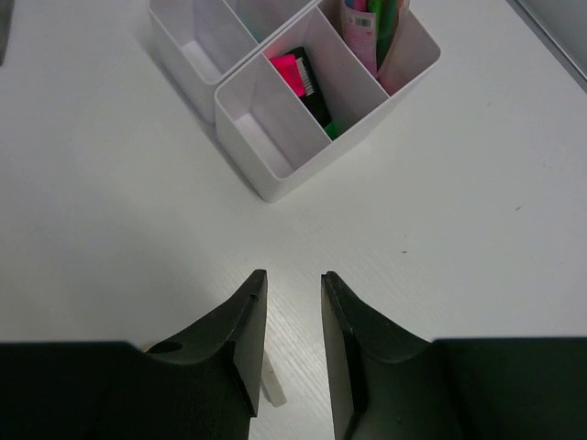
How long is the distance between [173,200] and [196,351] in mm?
283

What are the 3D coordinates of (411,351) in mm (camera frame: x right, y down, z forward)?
(21, 24, 69)

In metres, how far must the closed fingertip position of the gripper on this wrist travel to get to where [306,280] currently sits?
0.198

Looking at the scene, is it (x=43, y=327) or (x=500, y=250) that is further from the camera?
(x=500, y=250)

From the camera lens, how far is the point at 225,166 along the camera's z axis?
351 millimetres

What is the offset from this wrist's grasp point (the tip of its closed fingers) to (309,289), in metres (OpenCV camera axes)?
(0.012, 0.040, 0.194)

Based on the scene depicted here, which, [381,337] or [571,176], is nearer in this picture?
[381,337]

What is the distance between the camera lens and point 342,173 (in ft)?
1.239

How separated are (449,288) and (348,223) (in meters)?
0.128

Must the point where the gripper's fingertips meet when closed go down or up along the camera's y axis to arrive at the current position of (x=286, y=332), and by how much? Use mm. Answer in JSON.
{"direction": "down", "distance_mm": 77}

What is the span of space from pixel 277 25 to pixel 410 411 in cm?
36.1

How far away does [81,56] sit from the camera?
343 mm

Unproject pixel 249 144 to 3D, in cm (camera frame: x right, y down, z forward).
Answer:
(-4.0, -6.5, 29.1)

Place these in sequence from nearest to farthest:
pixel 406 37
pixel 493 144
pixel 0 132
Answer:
pixel 406 37 → pixel 0 132 → pixel 493 144

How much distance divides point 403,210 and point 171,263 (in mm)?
238

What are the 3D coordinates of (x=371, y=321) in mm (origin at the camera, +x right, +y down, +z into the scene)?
(18, 25, 92)

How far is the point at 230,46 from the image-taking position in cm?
32.3

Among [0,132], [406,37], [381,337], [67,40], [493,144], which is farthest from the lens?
[493,144]

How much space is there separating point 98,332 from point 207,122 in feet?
0.700

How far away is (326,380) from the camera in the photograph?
328 millimetres

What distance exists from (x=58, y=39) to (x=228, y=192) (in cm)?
21.9

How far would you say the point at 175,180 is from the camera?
1.107 feet

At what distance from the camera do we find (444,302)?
371 millimetres

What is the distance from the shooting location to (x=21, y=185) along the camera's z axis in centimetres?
30.7

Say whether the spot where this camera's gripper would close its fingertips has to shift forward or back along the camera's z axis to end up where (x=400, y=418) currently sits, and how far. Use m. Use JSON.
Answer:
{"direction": "back", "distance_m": 0.100}

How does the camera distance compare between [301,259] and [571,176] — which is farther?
[571,176]

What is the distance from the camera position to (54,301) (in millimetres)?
293
